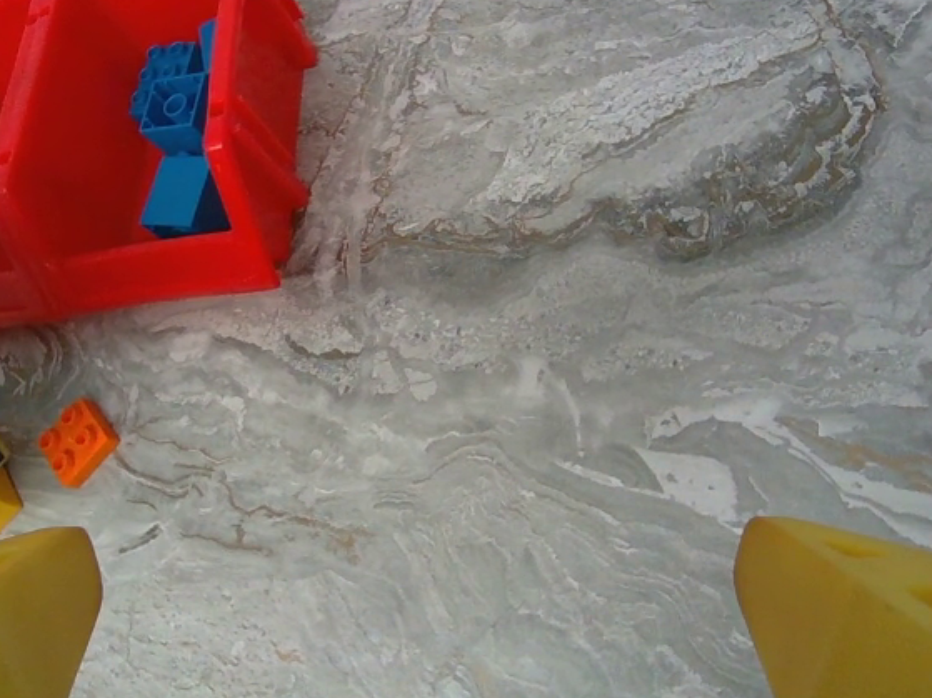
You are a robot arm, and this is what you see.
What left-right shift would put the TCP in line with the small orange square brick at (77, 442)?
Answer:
Left 16.2 centimeters.
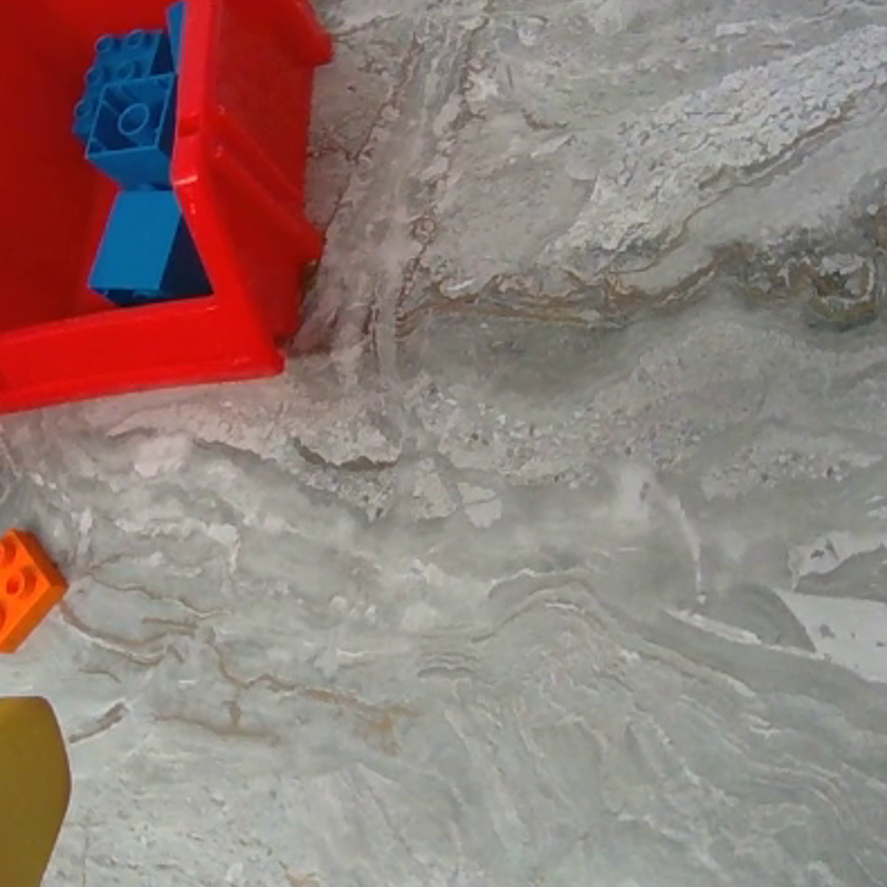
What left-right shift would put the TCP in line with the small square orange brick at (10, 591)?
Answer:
Left 16.6 centimeters.
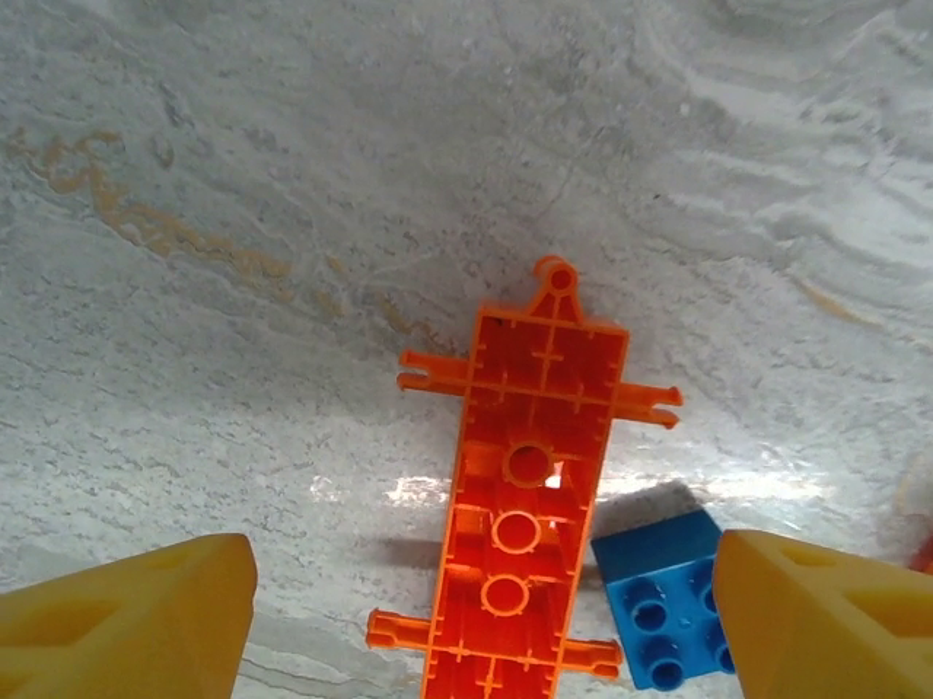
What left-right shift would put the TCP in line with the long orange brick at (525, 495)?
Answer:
Right 1.0 centimeters.
